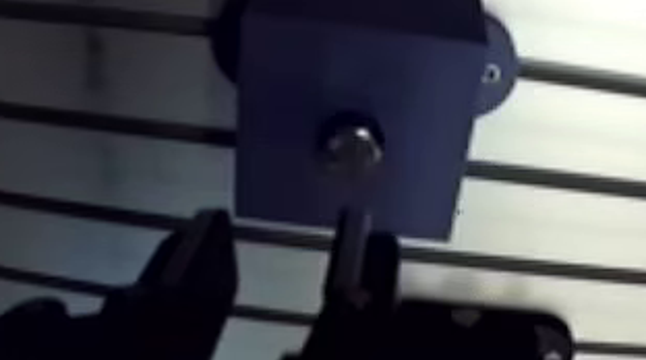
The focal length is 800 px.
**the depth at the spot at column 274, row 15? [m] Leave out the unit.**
0.233

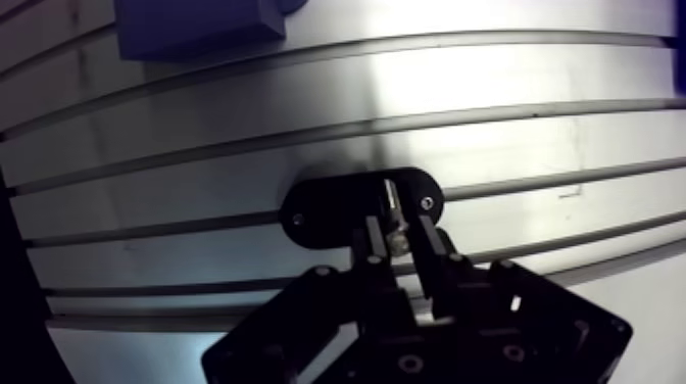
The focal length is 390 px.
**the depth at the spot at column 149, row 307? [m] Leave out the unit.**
0.288

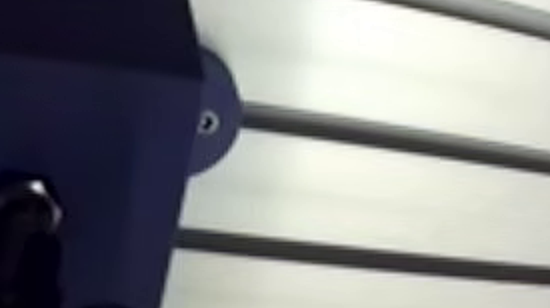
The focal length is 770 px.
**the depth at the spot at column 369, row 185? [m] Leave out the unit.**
0.268

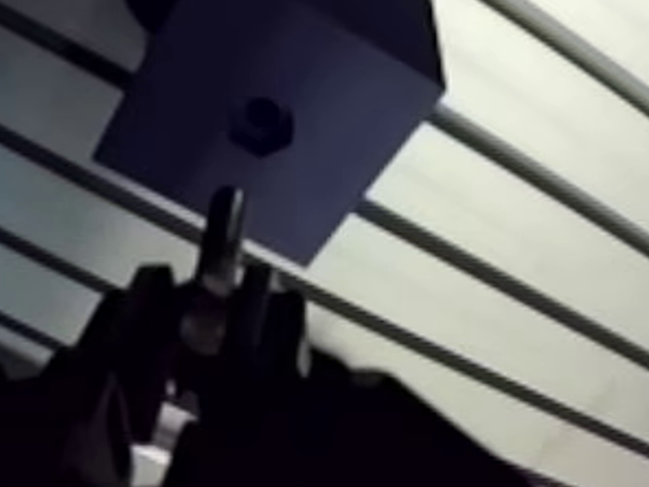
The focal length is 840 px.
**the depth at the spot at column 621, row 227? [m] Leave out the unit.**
0.340

